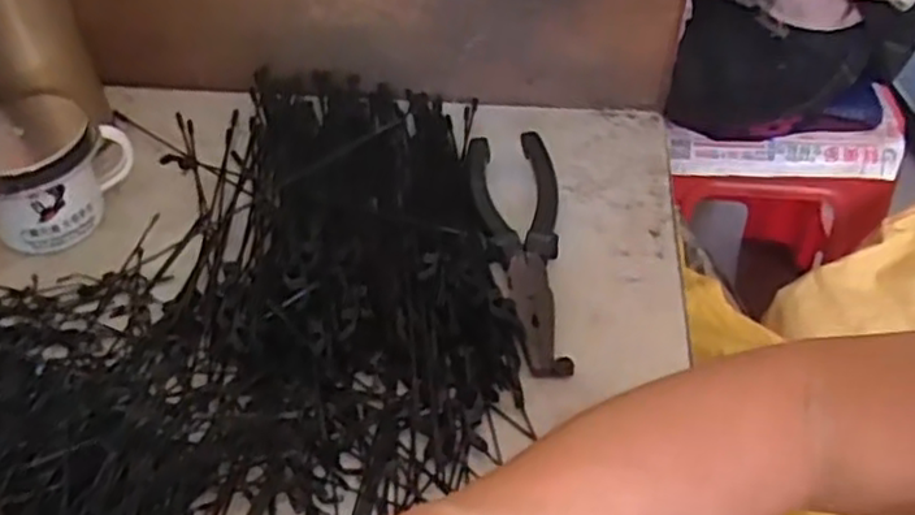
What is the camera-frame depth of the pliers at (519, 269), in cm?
47.3
